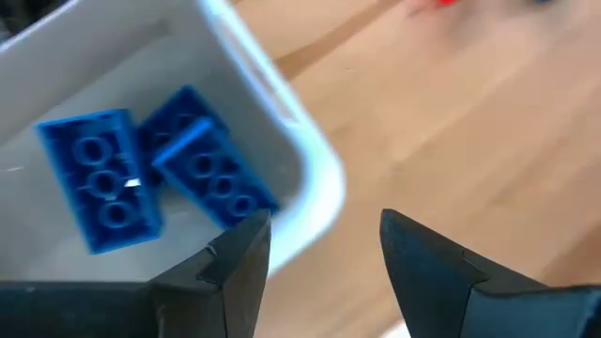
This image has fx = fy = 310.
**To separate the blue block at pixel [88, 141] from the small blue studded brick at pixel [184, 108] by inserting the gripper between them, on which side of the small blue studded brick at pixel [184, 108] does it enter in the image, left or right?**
Left

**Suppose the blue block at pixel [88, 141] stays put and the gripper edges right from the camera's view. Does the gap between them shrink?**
No

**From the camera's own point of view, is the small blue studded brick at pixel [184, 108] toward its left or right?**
Left

